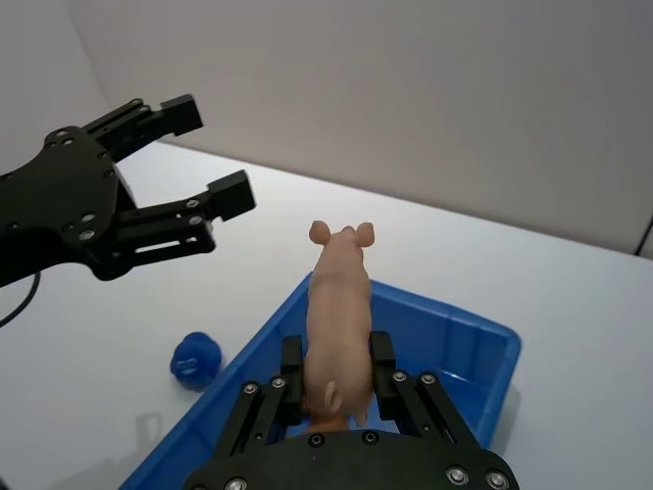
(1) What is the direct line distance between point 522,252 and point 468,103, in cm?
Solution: 18.0 cm
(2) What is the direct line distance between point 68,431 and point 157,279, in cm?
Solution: 19.0 cm
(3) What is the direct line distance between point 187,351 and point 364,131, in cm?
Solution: 36.7 cm
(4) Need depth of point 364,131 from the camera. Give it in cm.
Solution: 55.4 cm
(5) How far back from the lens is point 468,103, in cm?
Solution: 45.3 cm
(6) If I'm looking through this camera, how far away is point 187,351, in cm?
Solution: 35.1 cm
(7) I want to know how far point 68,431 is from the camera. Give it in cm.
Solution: 35.0 cm
